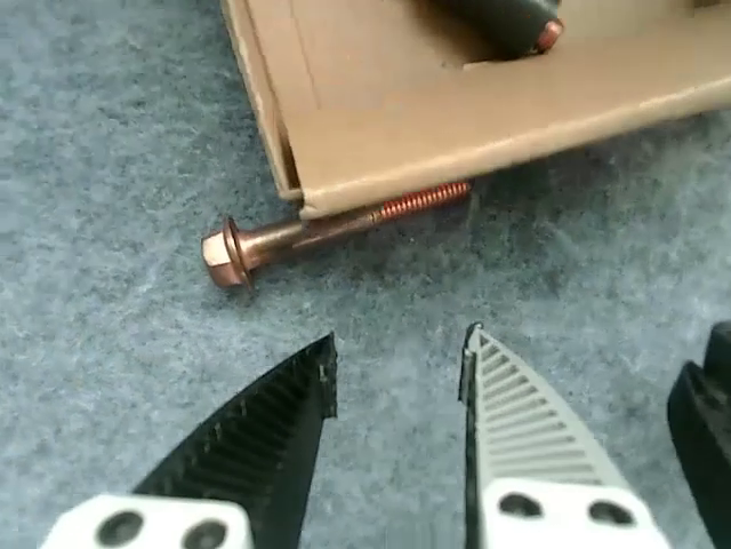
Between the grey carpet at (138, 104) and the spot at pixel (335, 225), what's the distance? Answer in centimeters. 6.3 cm
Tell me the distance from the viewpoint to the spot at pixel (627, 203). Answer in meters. 0.156 m
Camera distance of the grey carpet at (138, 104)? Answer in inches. 5.5 in
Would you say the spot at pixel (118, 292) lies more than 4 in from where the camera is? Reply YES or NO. YES
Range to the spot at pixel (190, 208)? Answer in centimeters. 14.5 cm
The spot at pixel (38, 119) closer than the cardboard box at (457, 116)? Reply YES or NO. NO
